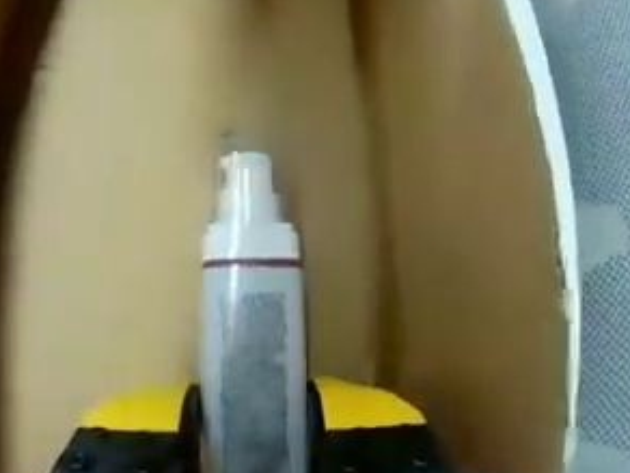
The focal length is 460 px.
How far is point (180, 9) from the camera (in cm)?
17.2
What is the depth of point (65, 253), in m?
0.14
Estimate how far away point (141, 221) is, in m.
0.14
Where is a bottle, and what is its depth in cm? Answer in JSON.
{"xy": [253, 368], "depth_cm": 10.7}
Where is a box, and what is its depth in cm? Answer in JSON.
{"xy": [18, 72], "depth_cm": 15.2}
